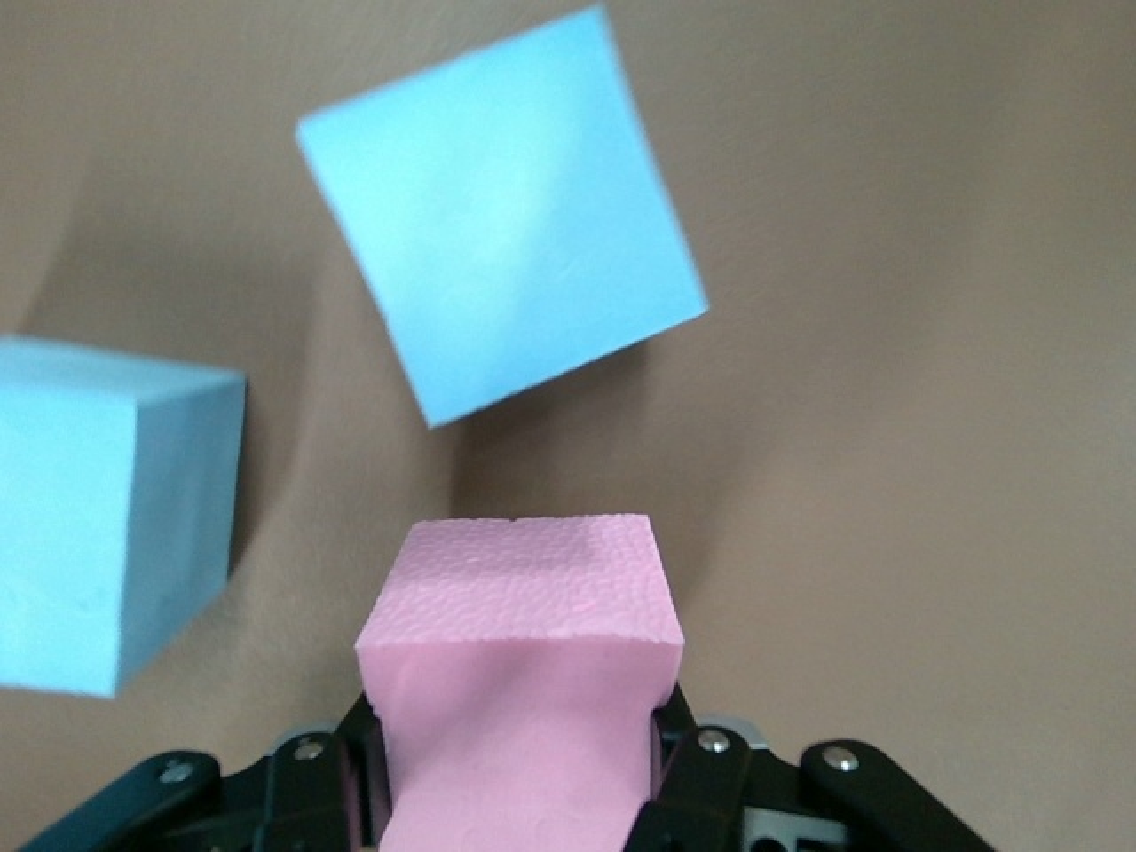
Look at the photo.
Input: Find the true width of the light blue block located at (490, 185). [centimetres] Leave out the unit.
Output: 6
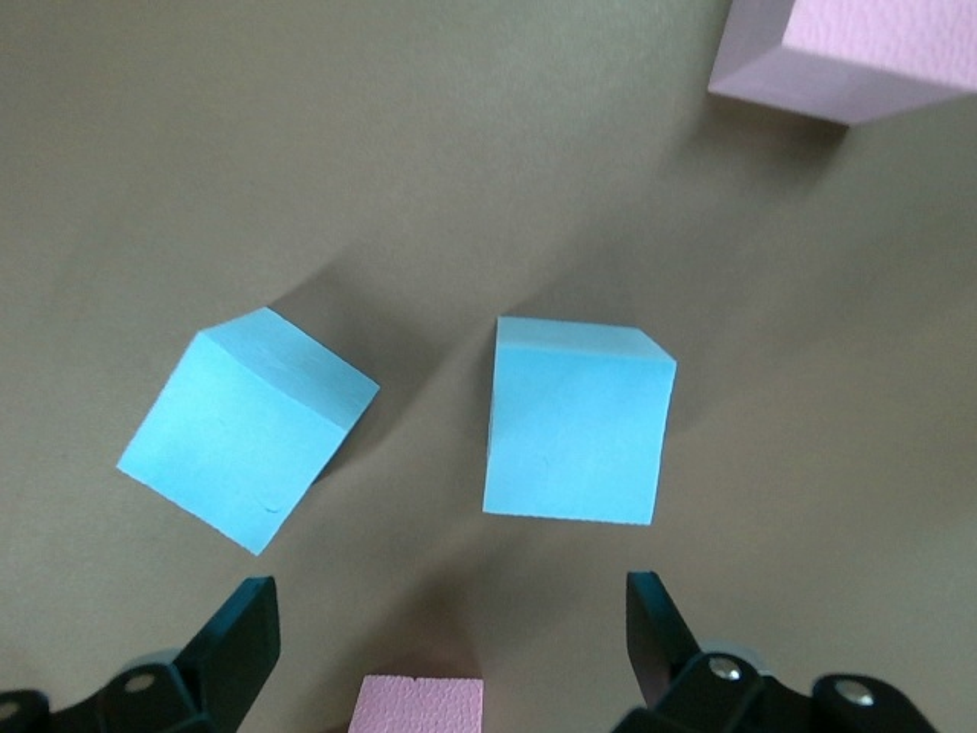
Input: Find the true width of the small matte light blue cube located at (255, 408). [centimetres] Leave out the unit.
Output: 6
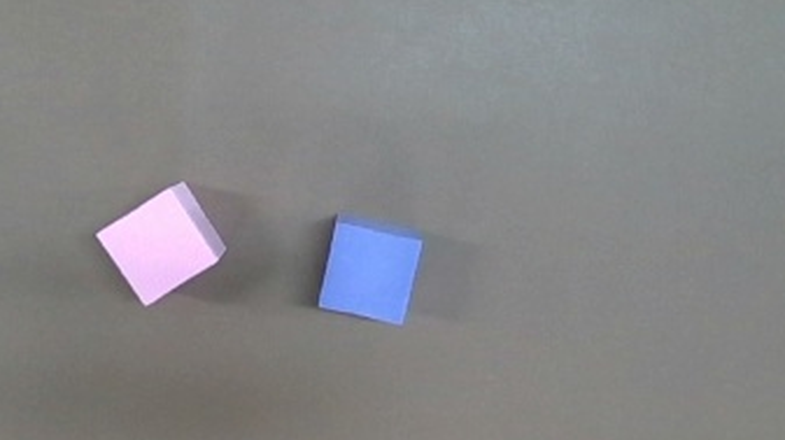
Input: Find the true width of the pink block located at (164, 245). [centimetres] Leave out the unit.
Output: 7
